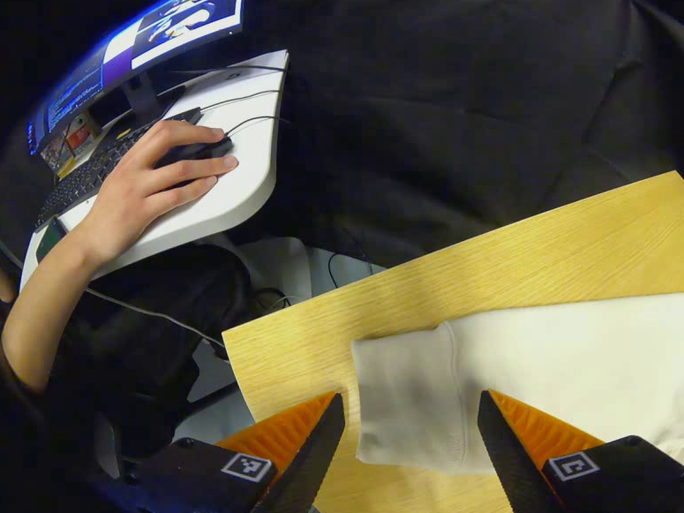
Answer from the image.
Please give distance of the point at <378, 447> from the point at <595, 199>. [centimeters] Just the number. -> 32.2
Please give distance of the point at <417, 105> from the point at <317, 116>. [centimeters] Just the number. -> 23.7
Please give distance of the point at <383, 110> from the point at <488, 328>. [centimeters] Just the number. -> 60.4
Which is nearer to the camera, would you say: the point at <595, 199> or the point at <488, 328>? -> point at <488, 328>
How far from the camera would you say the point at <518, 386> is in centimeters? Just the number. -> 13.0
